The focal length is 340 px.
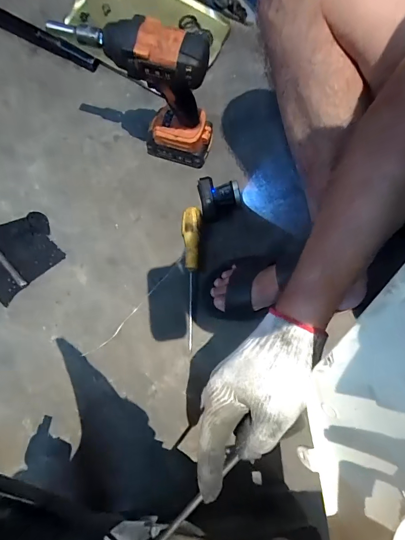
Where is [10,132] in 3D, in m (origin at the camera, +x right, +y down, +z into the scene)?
(-0.360, -0.258, 0.630)

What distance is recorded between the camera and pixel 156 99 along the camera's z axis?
62.9 cm

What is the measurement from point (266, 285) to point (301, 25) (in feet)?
1.071

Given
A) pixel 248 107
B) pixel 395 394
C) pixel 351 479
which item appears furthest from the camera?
pixel 248 107

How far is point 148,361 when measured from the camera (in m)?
0.578

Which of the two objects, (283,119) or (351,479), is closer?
(351,479)

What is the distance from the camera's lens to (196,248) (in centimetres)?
58.5

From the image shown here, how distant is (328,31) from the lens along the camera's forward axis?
31.9 cm

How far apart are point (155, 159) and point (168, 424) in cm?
47.1

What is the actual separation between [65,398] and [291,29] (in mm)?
595

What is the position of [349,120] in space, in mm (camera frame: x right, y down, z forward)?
(156, -160, 369)

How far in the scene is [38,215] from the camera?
24.29 inches

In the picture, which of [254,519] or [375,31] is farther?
[254,519]

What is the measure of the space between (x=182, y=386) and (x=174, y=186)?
1.175 feet

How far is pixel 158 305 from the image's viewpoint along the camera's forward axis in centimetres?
58.1

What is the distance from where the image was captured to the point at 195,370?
579 millimetres

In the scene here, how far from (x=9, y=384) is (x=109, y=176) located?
16.05 inches

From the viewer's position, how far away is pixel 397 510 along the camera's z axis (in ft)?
0.746

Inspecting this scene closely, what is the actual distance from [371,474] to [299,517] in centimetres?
25.4

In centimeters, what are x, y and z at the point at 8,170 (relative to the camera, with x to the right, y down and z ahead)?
(-36.4, -18.7, 63.0)

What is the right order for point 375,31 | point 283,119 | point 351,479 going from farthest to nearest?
point 283,119 → point 375,31 → point 351,479

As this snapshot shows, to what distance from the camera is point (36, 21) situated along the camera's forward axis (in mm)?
687

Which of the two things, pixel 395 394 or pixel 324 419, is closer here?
pixel 395 394
